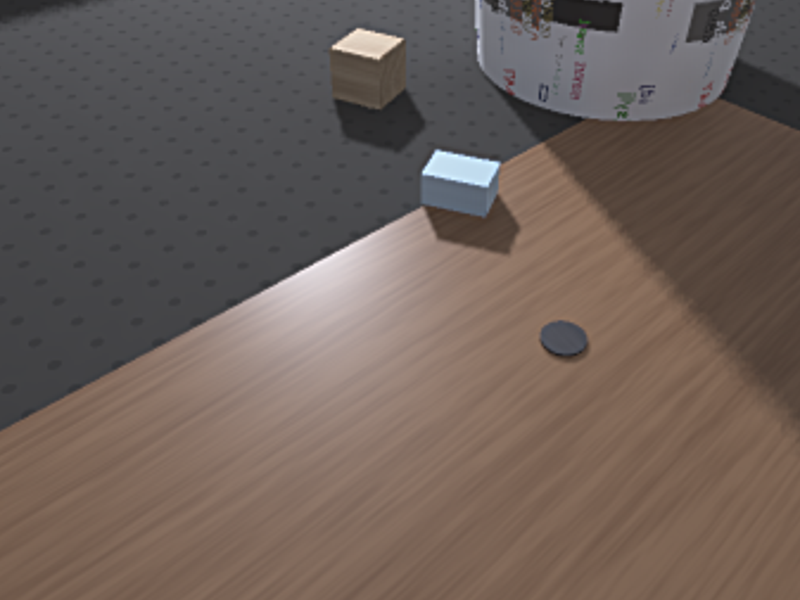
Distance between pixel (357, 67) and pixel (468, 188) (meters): 0.15 m
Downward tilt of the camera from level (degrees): 43°
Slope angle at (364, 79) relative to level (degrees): 90°
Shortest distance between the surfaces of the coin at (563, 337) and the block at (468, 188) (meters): 0.09 m
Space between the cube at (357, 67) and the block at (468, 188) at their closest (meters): 0.10 m
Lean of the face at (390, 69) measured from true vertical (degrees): 0°
